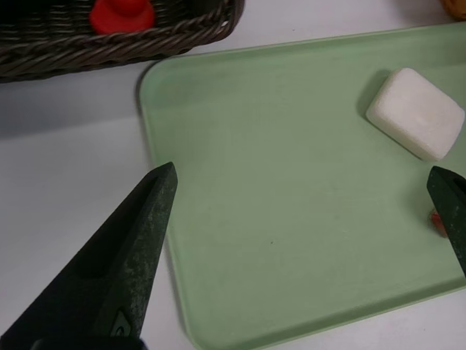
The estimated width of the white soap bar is 3.5 inches.
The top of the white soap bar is 1.2 inches above the table.
